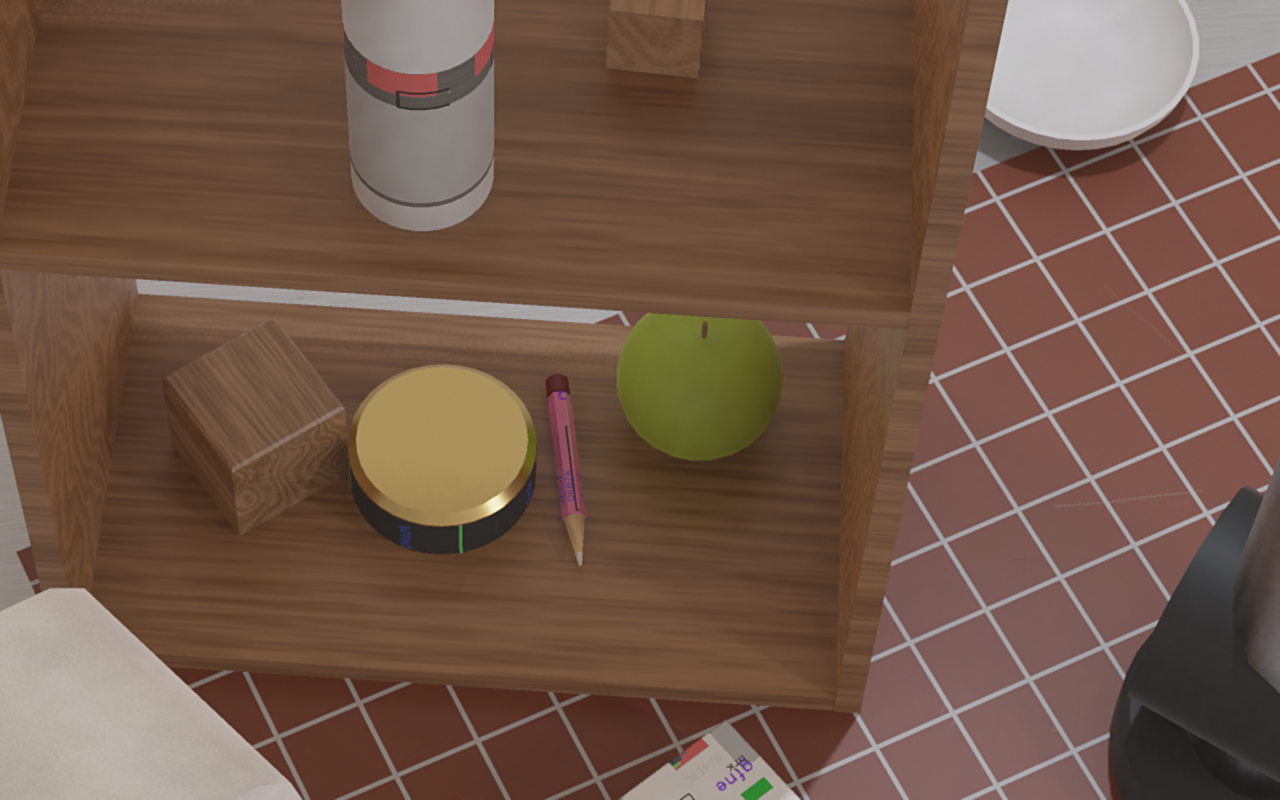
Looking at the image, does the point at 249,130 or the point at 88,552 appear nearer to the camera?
the point at 249,130

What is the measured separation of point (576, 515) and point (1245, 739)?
32.2cm

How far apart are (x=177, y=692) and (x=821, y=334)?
1.963 ft

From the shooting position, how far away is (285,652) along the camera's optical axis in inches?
58.96

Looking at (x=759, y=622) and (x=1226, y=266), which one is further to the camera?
(x=1226, y=266)

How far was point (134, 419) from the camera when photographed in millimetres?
1558

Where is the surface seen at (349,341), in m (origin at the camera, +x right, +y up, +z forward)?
(-0.136, 0.027, 1.586)

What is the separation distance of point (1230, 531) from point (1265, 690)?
0.067 metres

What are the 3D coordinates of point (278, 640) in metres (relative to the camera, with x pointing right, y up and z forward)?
(-0.160, -0.107, 1.501)

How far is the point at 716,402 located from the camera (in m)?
1.506

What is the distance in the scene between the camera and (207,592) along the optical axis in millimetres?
1512

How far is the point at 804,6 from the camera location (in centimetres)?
130.7

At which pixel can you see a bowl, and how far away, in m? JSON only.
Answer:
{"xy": [1091, 69], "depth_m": 1.698}

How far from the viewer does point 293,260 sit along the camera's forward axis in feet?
4.053

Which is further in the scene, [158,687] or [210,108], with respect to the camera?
[210,108]

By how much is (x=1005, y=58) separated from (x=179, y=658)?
1.715 ft

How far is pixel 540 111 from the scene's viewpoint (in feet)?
4.185

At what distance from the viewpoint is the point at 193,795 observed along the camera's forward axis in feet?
3.406
